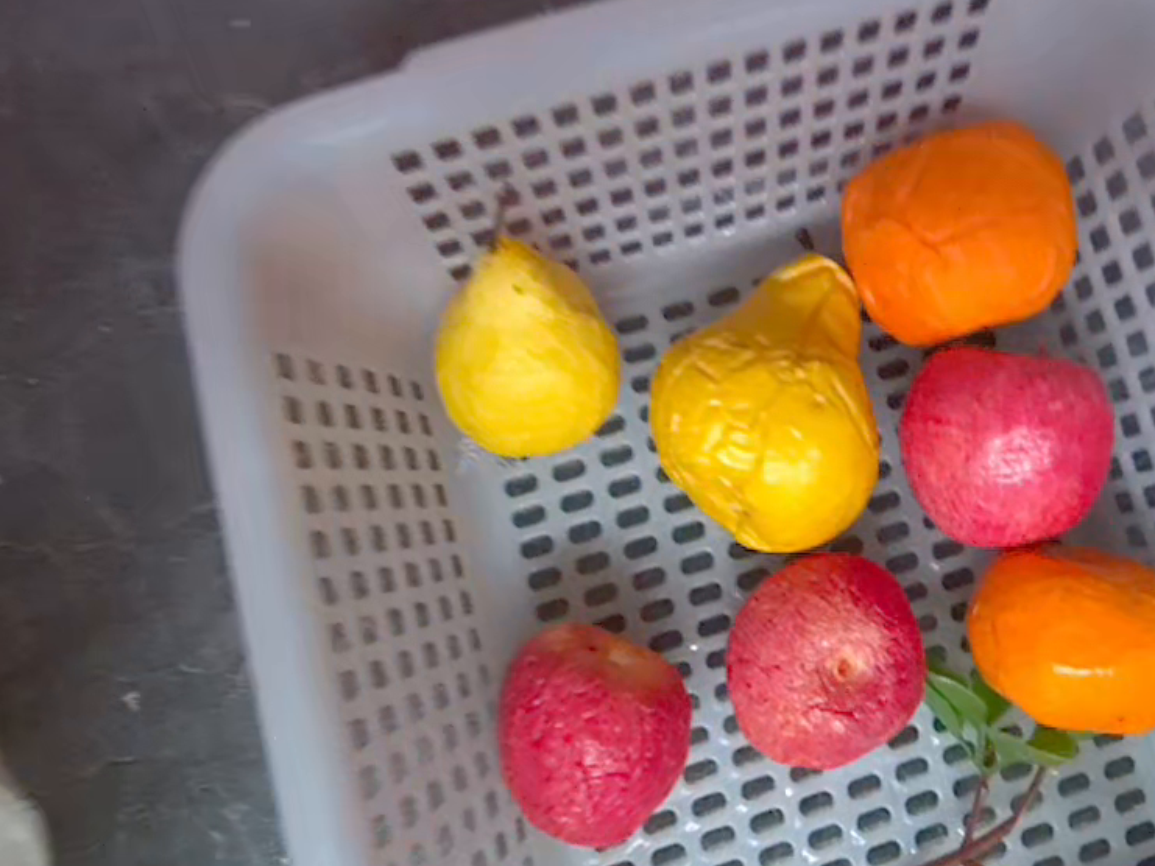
(1) Suppose the image is cut down the middle and the two halves trade places. Would the red apple at pixel [823, 647] then sit in the left-hand half?
(A) yes
(B) no
Solution: A
(2) If pixel rows were numbered from the bottom of the photo upward, which of the red apple at pixel [823, 647] or the yellow fruit at pixel [761, 407] would sit on a higher-numbered row?
(A) the red apple
(B) the yellow fruit
Solution: B
(3) If you stood beside the camera facing the same way as the lens, which side is the yellow fruit at pixel [761, 407] on, left or right?
(A) right
(B) left
Solution: A
(4) If the yellow fruit at pixel [761, 407] were knocked straight sideways toward the closer of the photo's left and right edges, which edge would it head for, right or left?
(A) right
(B) left
Solution: A
(5) In a list sorted by increasing x-coordinate, would an object exactly at the image centre come after or before the red apple at pixel [823, 647]?
(A) after
(B) before
Solution: B
